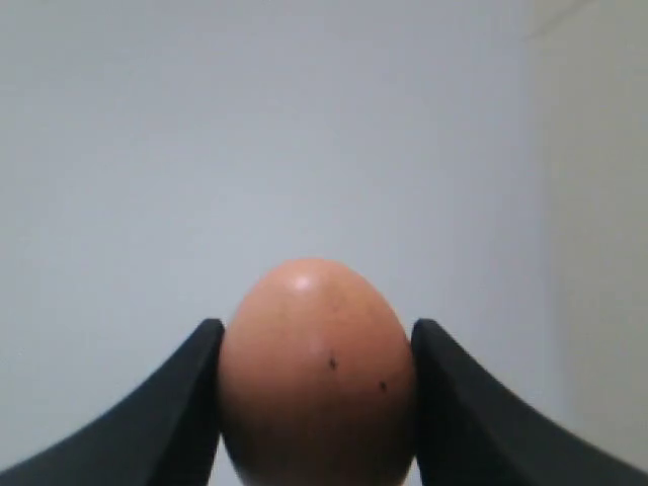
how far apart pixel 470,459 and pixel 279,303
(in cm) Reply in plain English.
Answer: The actual distance between pixel 470,459 and pixel 279,303 is close to 4.3 centimetres.
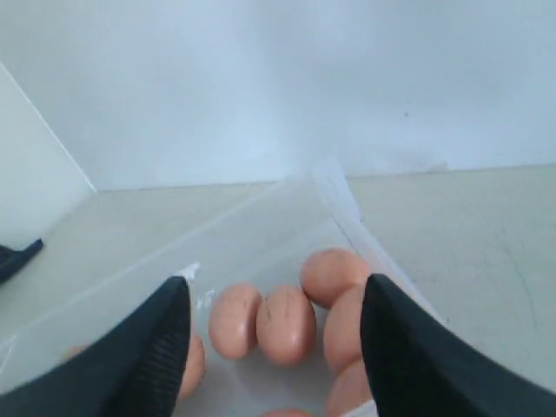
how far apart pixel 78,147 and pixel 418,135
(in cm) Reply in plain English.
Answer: The actual distance between pixel 78,147 and pixel 418,135 is close to 72.3 centimetres.
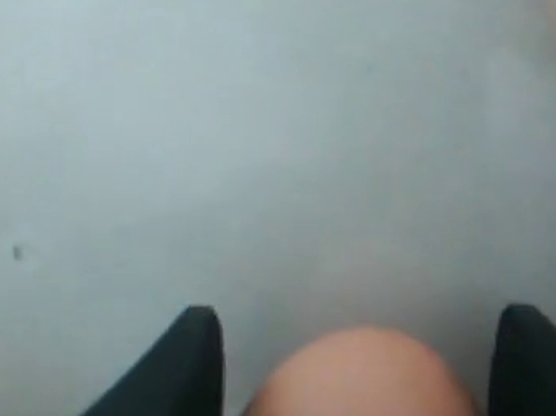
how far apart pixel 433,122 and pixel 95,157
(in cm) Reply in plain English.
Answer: The actual distance between pixel 433,122 and pixel 95,157 is close to 5.4 centimetres.
